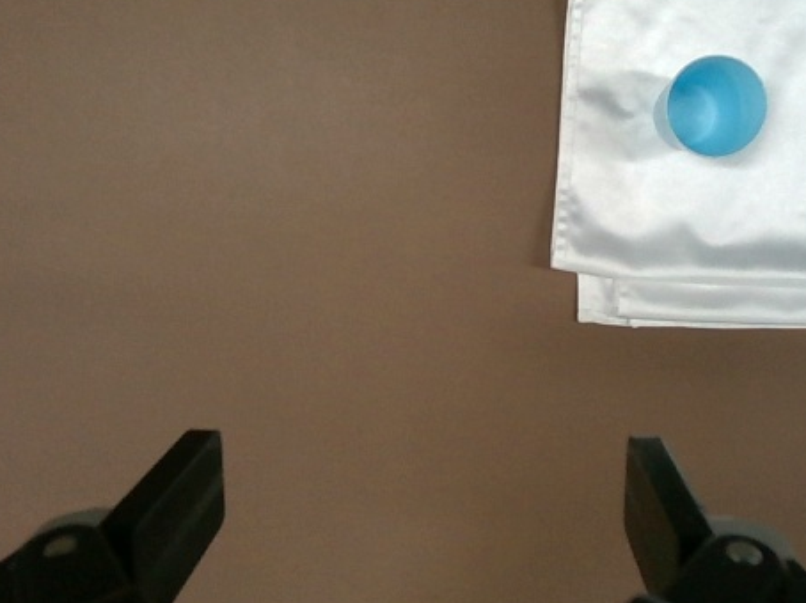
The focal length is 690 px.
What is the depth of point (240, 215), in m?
0.610
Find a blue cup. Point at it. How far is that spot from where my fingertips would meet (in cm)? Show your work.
Where the fingertips would meet: at (425, 468), depth ≈ 16.4 cm
Blue cup: at (718, 98), depth ≈ 54.5 cm
Ahead = object depth - fingertip depth = 54.5 - 16.4 = 38.1 cm
Right of the fingertips ≈ 20.8 cm
Down from the fingertips ≈ -14.9 cm
Straight-line distance = √(ahead² + right² + down²) = √(38.1² + 20.8² + (-14.9)²) = 45.9 cm
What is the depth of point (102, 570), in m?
0.104
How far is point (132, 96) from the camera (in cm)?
60.7
